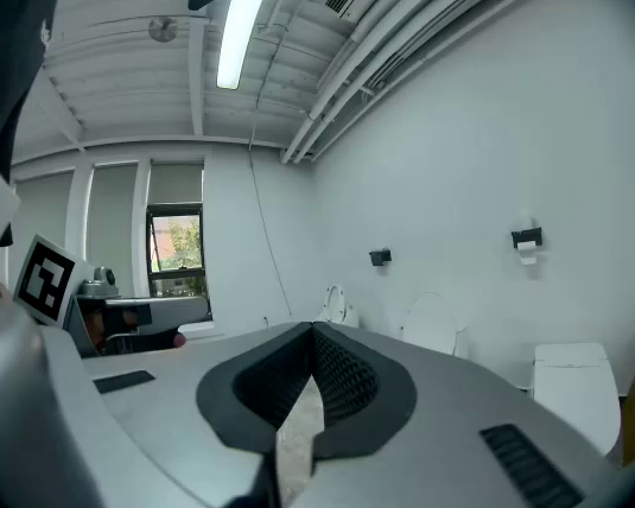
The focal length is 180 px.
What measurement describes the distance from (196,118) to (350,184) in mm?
1861

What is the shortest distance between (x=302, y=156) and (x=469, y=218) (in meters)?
2.068

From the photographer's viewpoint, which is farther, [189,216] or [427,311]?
[189,216]

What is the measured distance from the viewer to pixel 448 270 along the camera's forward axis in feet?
3.635

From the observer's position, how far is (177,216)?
203.6cm

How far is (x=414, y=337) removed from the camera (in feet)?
3.387

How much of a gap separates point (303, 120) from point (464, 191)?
79.65 inches

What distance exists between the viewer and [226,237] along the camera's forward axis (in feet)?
6.527

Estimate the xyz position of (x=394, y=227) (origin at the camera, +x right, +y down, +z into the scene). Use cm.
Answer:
(66.6, -22.2, 147.1)

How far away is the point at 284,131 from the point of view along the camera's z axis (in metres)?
2.102

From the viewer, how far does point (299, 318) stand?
2.332 metres

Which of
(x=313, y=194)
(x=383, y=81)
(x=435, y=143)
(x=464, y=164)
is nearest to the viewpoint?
(x=464, y=164)

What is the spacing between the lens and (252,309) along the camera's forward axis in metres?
2.077

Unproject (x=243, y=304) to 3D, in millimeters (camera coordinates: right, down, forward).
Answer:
(-872, 615, 2036)

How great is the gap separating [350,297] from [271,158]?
2.155 m

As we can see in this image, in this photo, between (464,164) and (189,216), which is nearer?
(464,164)

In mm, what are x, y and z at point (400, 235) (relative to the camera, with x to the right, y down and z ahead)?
(699, -146, 1432)

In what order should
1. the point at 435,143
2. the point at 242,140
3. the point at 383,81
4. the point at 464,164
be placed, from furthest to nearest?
1. the point at 242,140
2. the point at 383,81
3. the point at 435,143
4. the point at 464,164

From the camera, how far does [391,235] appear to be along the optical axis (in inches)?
59.68

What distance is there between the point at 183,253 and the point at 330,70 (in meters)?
2.720

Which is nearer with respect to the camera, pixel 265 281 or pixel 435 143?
pixel 435 143

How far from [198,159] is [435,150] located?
8.604ft

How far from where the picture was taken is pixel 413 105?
1.052m
